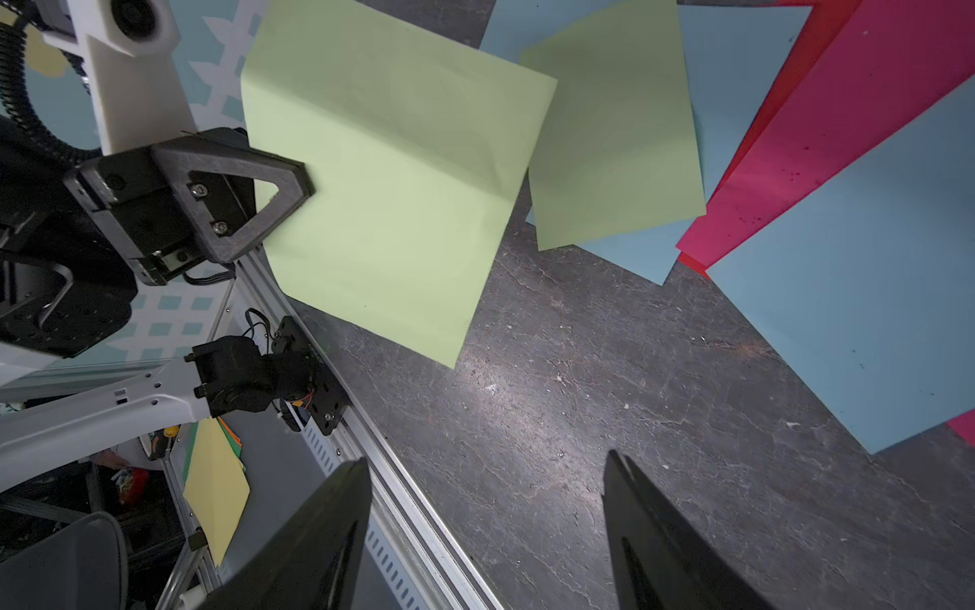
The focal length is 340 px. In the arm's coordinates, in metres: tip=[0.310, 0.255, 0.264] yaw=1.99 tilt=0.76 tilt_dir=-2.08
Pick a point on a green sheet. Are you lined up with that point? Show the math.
Green sheet: pixel (408, 117)
Going straight down, the gripper lands at: (615, 386)
Gap right in the image ≈ -0.061 m
Gap up in the image ≈ 0.140 m
Image right, in the arm's axes = (cos(yaw), sin(yaw)) = (cos(1.99), sin(1.99)) = (-0.407, 0.913)
Image up, in the arm's axes = (-sin(yaw), cos(yaw)) = (-0.913, -0.407)
Move = gap right * image right + gap up * image up = -0.061 * (-0.407, 0.913) + 0.140 * (-0.913, -0.407) = (-0.103, -0.113) m
Target = tip + move = (0.310, 0.255) + (-0.103, -0.113) = (0.207, 0.142) m
Distance to move = sqrt((-0.103)^2 + (-0.113)^2) = 0.153 m
Lined up (within 0.02 m)? 0.153 >= 0.02, so no
